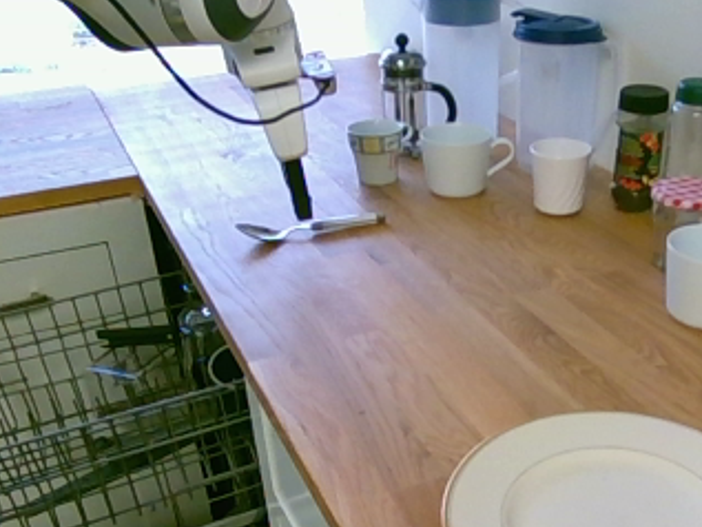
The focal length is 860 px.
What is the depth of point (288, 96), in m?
0.901
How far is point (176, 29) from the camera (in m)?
0.818
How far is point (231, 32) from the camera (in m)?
0.821
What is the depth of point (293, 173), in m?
0.983
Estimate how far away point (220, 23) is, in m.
0.807
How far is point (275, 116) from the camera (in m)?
0.903
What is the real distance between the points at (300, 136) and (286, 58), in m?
0.079
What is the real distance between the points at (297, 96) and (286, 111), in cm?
2.0
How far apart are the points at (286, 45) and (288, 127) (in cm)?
8.7
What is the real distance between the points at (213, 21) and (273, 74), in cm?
9.3
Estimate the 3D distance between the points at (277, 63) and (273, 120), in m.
0.058
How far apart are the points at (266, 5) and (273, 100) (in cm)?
9.3
